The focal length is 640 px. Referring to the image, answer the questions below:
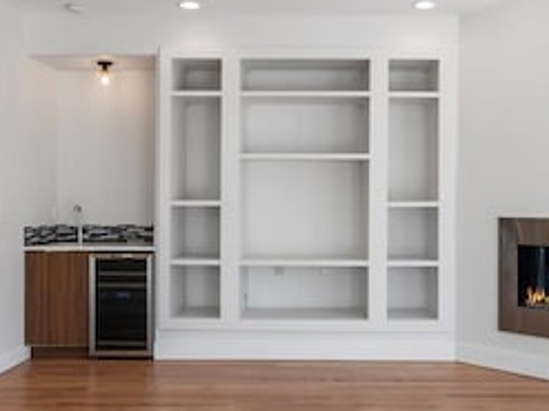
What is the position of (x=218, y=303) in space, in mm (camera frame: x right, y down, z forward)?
(-445, 798, 5292)

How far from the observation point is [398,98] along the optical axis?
5.03 meters

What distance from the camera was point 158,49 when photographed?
193 inches

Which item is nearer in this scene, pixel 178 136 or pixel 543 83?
pixel 543 83

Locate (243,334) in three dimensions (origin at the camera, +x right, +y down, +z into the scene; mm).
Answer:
(-225, 969, 4865)

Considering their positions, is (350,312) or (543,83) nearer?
(543,83)

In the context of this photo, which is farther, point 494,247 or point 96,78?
point 96,78

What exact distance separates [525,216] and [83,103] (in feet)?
12.1

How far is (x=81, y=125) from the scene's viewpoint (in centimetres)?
553

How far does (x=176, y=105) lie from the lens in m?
5.26

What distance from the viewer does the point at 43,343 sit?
495 cm

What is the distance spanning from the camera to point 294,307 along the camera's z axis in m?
5.25

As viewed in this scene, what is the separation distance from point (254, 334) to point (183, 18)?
2444 millimetres

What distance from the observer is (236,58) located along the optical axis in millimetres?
4830

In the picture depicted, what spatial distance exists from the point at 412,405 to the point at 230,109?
2.47 m

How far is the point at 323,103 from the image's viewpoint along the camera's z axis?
526cm

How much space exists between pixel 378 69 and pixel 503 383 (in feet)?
7.82

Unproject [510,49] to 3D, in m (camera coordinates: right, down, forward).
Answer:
(1.68, -1.11, 4.47)

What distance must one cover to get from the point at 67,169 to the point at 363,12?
9.19ft

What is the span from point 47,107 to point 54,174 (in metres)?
0.56

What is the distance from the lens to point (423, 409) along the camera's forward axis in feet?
11.9
